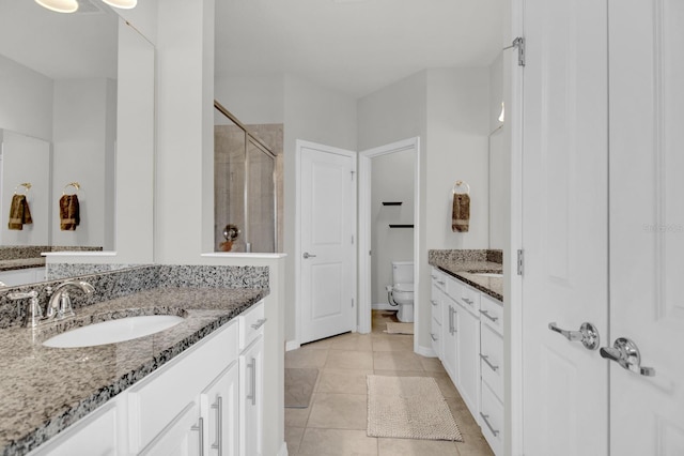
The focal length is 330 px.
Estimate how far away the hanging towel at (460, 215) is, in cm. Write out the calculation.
Edges: (462, 193), (459, 232)
Actual span ≈ 37.4 cm
Span in pixels = √((462 - 459)² + (232 - 193)²) = 39 px
Distance from the camera = focal length × actual span / span in pixels = 330 × 37.4 / 39 = 316.5 cm
